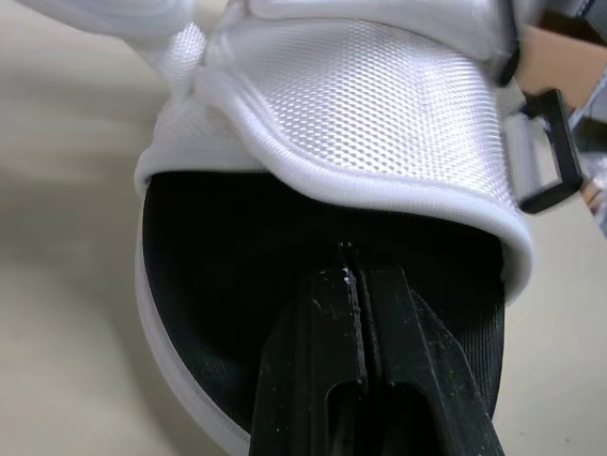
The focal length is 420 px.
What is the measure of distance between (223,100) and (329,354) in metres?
0.06

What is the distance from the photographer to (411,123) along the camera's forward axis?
8.5 cm

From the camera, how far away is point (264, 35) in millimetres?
100

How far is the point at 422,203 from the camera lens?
7.7 centimetres

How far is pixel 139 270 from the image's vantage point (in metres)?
0.10

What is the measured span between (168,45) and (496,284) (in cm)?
10.5

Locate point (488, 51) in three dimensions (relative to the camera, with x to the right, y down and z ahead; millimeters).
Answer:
(48, -46, 107)

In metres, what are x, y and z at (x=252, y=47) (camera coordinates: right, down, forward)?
(-0.012, -0.042, 0.098)

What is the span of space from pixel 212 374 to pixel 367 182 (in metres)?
0.05

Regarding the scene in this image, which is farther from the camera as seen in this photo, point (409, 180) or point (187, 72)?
point (187, 72)

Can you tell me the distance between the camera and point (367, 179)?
0.07 metres

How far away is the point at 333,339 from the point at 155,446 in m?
0.07

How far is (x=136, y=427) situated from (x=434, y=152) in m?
0.10

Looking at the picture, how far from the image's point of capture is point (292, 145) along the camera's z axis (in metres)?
0.08

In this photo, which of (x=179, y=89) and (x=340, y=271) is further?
(x=179, y=89)

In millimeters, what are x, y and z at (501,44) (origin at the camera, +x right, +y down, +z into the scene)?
(52, -48, 108)

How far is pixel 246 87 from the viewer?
88 mm

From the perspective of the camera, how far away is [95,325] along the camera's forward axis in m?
0.12

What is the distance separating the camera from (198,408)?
0.09 metres
